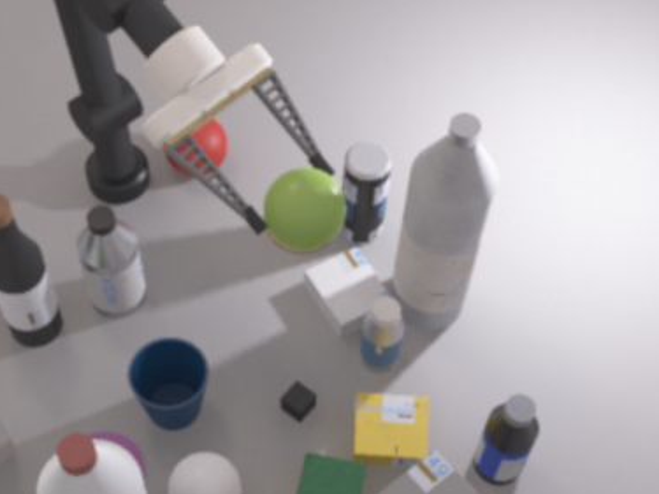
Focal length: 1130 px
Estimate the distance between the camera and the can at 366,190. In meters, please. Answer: 1.27 metres
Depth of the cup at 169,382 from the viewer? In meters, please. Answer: 1.24 metres
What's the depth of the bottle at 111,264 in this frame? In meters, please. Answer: 1.20 metres
